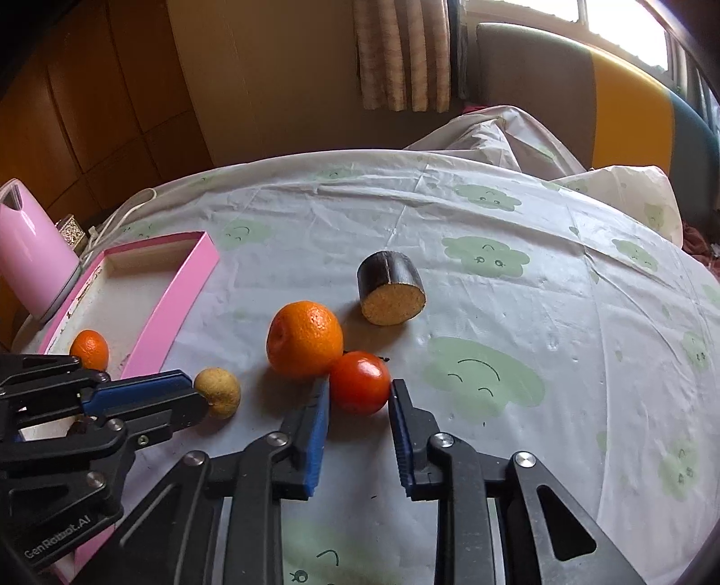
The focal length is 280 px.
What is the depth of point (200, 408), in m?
0.11
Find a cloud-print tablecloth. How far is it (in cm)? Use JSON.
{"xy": [495, 224], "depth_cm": 20.6}
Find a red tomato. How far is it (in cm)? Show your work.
Location: (360, 383)
Edges: (355, 413), (364, 351)
Apparent size = √((364 − 355)² + (413 − 351)²) = 63 px
Real size ≈ 2.8 cm
Distance from the camera = focal length × real size ÷ apparent size = 280 × 2.8 ÷ 63 = 12.4 cm
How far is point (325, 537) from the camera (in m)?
0.09
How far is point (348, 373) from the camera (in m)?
0.12
